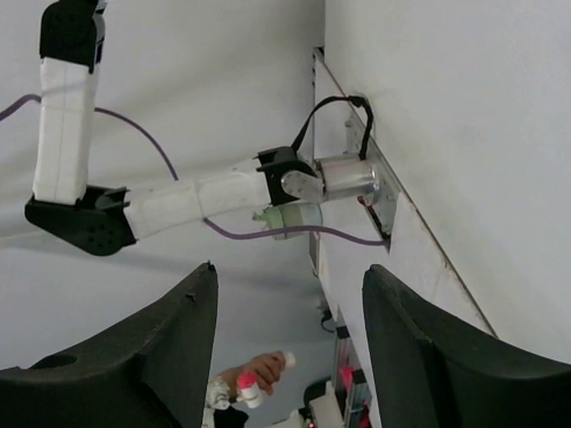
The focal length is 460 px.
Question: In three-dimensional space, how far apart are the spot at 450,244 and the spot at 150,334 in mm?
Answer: 450

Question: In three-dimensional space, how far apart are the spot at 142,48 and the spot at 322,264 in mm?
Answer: 638

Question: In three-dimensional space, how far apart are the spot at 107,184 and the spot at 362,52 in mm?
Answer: 654

